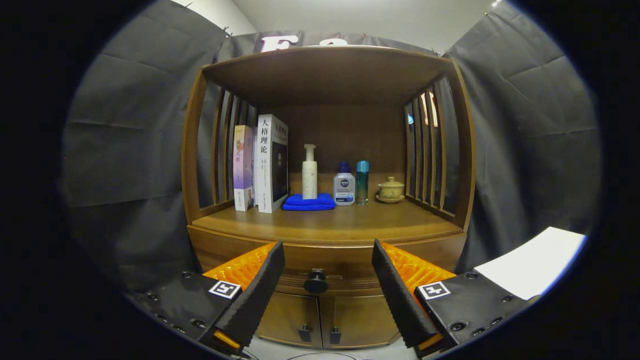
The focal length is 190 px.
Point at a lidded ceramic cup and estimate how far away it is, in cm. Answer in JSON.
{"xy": [391, 190], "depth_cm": 51.3}
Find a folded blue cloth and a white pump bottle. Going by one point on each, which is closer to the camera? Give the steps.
Folded blue cloth: at (308, 204), depth ≈ 45.5 cm
White pump bottle: at (310, 173), depth ≈ 51.1 cm
Comparison: 45.5 < 51.1
Answer: folded blue cloth
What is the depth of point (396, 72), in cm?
35.4
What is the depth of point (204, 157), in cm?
76.6
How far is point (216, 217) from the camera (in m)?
0.335
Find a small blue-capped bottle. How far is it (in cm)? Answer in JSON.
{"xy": [343, 185], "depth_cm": 50.3}
